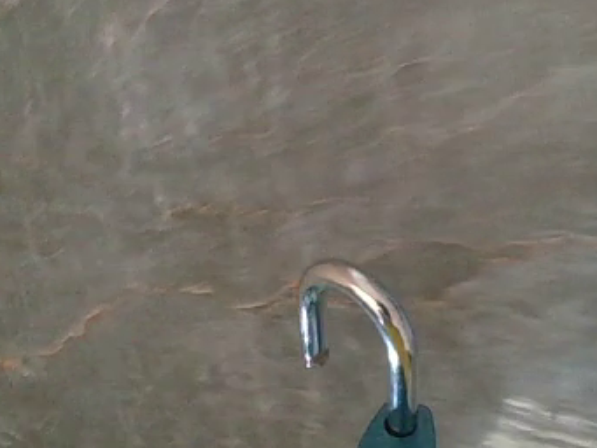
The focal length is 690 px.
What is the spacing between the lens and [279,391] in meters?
0.213

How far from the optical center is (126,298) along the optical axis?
0.250 m

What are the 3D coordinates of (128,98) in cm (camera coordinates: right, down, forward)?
(-5.4, -4.0, 23.5)

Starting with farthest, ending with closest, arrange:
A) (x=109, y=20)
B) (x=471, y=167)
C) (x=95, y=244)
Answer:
(x=95, y=244) → (x=109, y=20) → (x=471, y=167)

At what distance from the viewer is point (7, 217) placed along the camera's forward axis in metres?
0.285

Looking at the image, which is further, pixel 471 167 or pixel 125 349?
pixel 125 349

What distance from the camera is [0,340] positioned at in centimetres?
30.2

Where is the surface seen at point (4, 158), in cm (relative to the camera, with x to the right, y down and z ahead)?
(-11.1, -2.4, 28.0)

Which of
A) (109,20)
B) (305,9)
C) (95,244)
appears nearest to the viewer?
(305,9)

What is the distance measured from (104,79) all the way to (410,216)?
121 mm

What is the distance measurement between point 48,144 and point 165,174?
0.194 ft

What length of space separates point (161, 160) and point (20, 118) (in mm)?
74

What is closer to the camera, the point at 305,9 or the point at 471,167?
the point at 471,167

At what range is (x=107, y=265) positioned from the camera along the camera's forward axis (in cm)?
25.3

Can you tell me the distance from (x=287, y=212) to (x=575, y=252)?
8.4 cm

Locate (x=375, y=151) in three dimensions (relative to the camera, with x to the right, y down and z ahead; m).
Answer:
(0.021, -0.019, 0.182)

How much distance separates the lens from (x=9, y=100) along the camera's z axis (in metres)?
0.273

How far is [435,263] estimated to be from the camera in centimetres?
17.5

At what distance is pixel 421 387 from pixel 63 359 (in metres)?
0.156

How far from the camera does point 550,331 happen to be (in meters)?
0.158

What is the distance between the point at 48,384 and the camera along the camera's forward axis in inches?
11.27

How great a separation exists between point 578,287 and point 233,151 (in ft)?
0.355

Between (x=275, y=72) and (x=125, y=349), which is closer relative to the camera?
(x=275, y=72)
